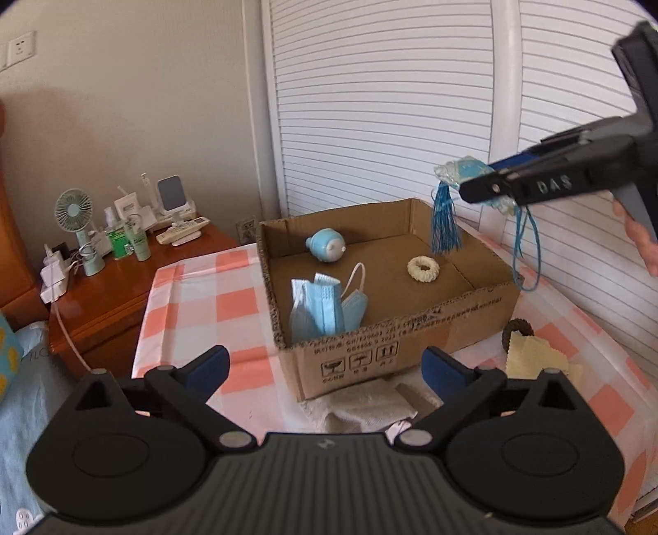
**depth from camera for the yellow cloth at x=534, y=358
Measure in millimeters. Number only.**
261

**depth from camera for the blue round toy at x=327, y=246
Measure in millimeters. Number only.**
408

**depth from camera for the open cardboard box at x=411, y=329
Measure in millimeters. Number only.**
252

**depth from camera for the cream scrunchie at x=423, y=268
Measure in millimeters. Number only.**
394

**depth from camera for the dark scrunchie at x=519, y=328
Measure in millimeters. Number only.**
287

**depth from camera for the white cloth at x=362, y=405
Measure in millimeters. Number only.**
229

